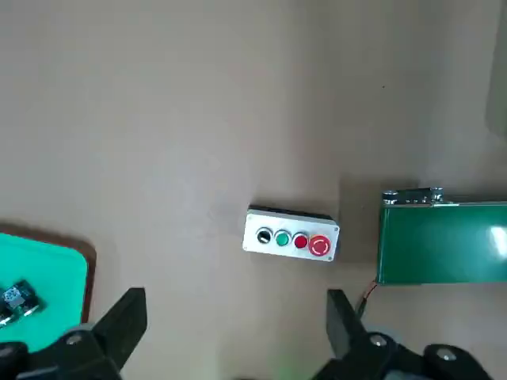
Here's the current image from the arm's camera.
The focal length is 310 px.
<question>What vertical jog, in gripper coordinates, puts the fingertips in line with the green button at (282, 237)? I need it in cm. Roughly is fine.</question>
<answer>8 cm down</answer>
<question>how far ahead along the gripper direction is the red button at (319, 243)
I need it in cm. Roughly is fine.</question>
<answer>around 38 cm</answer>
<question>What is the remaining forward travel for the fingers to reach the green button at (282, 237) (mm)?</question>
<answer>around 389 mm</answer>
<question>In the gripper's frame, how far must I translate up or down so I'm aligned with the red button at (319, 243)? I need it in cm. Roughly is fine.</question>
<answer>8 cm down</answer>
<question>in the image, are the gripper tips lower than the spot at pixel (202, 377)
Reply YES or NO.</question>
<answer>NO</answer>
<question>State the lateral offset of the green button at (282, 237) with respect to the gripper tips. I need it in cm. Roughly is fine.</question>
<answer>5 cm to the right</answer>
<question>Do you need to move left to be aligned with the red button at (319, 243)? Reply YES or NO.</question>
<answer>NO</answer>
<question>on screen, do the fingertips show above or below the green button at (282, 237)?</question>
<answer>below</answer>
